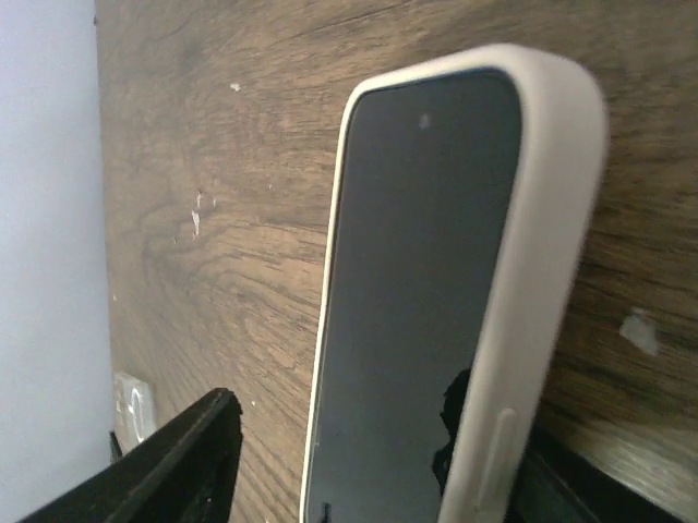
- tool tip to the phone at (471, 151): 6.1 cm.
- the white case at (563, 111) separation from fingertips: 7.2 cm.
